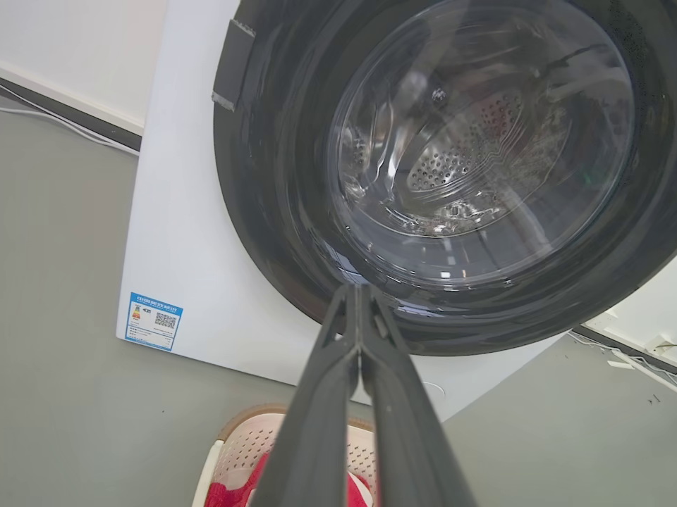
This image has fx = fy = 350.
i need the depth for the basket at (233, 443)
Measure in centimetres. Somewhere near 38.0 cm.
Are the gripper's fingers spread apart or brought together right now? Brought together, closed
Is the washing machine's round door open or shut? Shut
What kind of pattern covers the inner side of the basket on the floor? It is dotted with rows of small holes.
